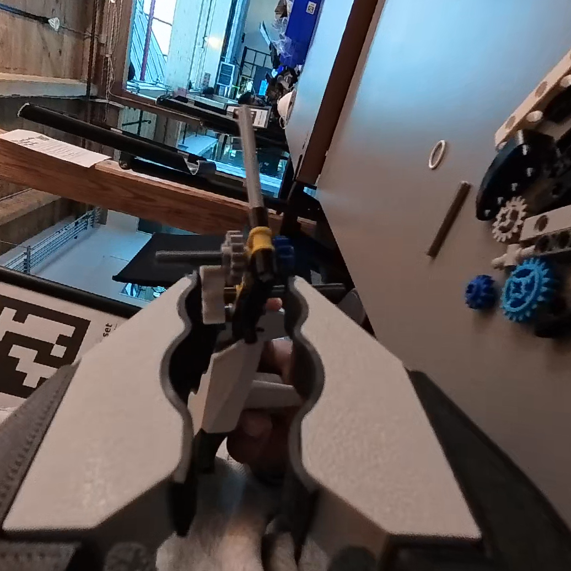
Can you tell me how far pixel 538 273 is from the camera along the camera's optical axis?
0.151 metres

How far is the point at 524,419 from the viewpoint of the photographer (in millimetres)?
146

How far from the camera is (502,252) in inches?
7.34

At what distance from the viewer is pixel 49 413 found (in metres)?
0.077

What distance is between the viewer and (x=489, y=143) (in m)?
0.225

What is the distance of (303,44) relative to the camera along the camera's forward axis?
186.1cm

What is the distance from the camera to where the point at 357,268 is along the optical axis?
37.9 centimetres

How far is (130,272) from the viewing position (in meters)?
1.161

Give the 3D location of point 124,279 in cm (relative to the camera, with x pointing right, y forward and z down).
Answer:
(-42.7, 112.6, -0.9)

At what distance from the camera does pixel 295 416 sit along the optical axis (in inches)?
9.71

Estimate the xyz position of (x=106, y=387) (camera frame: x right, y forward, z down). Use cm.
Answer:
(-3.6, 8.4, 2.1)

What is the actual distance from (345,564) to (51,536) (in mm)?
41

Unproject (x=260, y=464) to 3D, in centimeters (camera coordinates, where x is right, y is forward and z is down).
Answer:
(-1.7, 25.8, 10.9)
